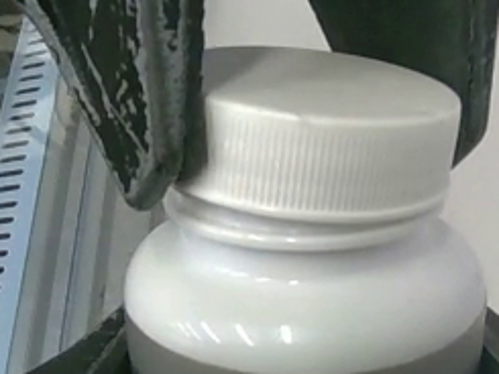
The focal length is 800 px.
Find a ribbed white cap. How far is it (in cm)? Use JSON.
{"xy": [320, 137], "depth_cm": 9.0}
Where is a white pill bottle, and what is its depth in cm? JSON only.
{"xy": [306, 299], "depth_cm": 9.4}
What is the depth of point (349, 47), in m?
0.130
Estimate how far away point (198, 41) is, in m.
0.085
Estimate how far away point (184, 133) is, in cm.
8.8
